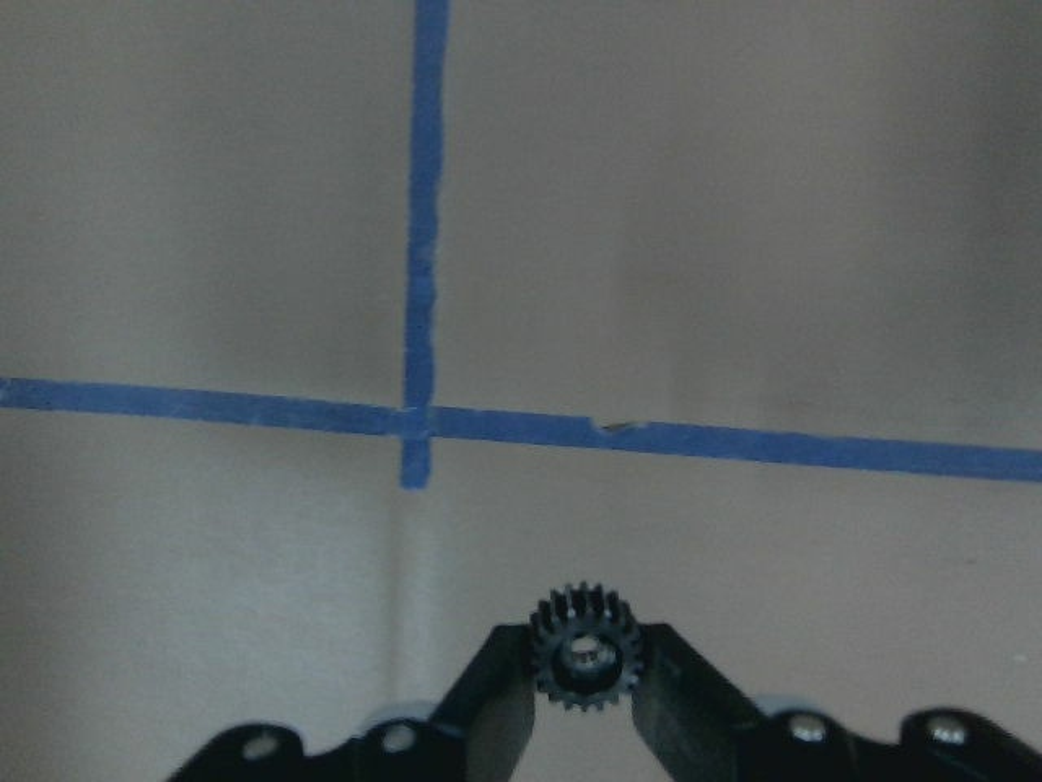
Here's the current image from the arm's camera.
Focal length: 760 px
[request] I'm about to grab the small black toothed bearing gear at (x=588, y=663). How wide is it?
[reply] Probably around 2.0 centimeters.
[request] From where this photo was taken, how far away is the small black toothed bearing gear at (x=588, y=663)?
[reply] Looks like 14.6 centimeters.
